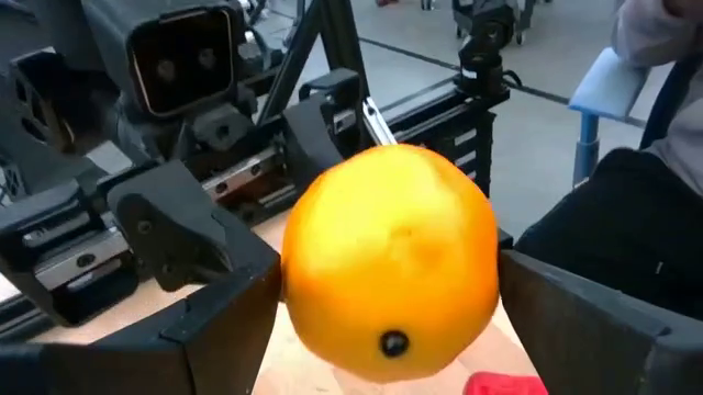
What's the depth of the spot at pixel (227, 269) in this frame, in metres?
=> 0.137
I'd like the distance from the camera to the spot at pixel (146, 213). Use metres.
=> 0.130
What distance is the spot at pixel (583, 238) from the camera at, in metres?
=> 0.618
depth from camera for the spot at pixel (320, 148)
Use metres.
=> 0.164
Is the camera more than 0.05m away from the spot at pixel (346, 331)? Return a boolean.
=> True
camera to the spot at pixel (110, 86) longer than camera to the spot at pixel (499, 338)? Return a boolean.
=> False
